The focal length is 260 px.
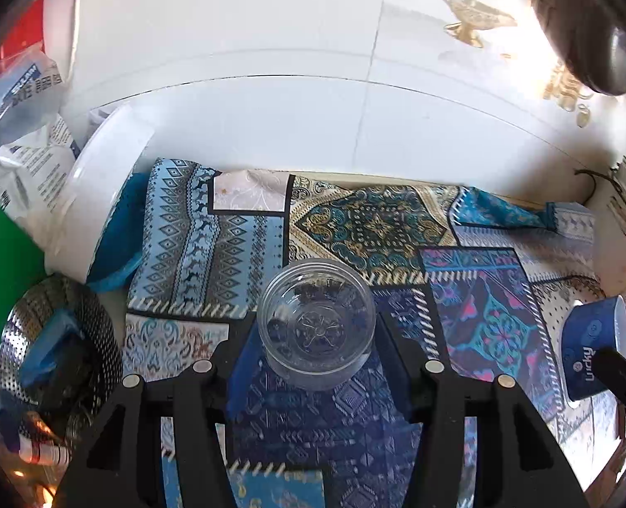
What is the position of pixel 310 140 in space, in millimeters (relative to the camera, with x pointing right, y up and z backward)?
(-4, 127, -265)

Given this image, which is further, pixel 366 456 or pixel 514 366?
pixel 514 366

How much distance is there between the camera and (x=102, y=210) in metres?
0.137

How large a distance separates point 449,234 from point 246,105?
309 millimetres

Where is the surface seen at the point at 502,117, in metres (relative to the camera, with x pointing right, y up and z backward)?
(0.241, 0.175, -0.222)

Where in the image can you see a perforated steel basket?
[58, 351]

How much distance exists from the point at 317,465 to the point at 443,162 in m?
0.365

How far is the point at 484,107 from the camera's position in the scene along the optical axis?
0.217m

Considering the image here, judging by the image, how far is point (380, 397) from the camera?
0.199 metres

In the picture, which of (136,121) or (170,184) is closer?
(136,121)

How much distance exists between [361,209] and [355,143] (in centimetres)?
8.8

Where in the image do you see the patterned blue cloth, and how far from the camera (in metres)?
(219,244), 0.282 metres

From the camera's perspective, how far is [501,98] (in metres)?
0.201

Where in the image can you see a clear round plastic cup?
[317,324]

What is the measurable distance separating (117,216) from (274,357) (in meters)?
0.302

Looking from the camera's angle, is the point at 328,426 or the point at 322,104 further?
the point at 322,104

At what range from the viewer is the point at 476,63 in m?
0.174

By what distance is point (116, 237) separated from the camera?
0.856 feet

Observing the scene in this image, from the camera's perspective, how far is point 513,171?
286 millimetres

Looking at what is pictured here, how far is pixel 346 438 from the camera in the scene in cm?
17.5

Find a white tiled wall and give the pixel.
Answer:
(319, 111)
